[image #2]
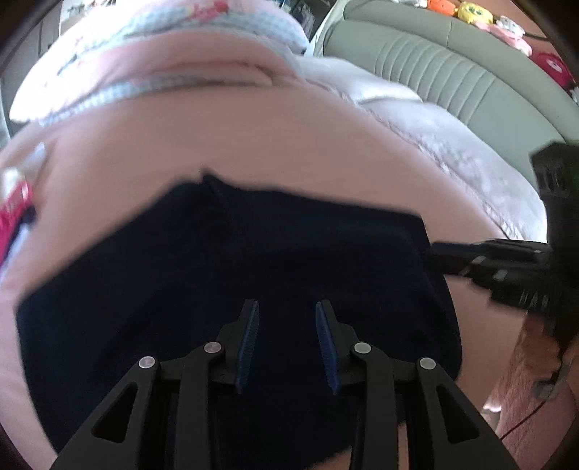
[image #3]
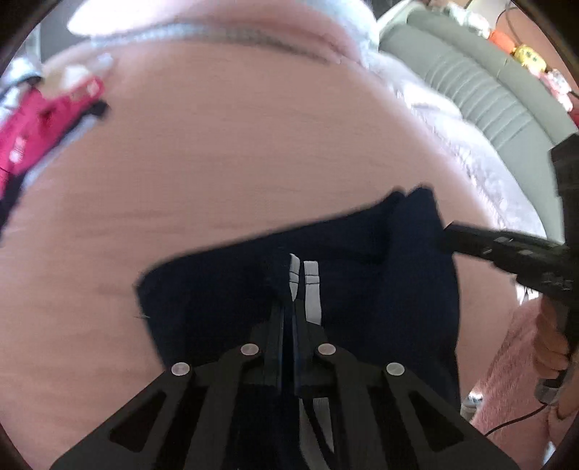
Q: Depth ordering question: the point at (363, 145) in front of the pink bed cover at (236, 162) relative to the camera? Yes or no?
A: no
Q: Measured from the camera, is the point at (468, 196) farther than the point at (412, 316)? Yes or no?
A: yes
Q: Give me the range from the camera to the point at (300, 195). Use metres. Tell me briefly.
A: Close to 0.211 meters.
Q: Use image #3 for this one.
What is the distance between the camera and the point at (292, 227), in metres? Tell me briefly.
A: Roughly 0.181 meters from the viewpoint.
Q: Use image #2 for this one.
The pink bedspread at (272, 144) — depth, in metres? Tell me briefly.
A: Estimated at 0.302 meters.
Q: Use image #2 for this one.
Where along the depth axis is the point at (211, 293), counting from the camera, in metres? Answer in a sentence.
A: Its depth is about 0.163 meters.
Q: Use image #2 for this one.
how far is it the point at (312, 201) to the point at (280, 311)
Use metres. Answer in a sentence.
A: The distance is about 0.127 meters.
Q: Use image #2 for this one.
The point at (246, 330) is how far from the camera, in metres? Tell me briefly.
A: 0.087 meters, roughly.
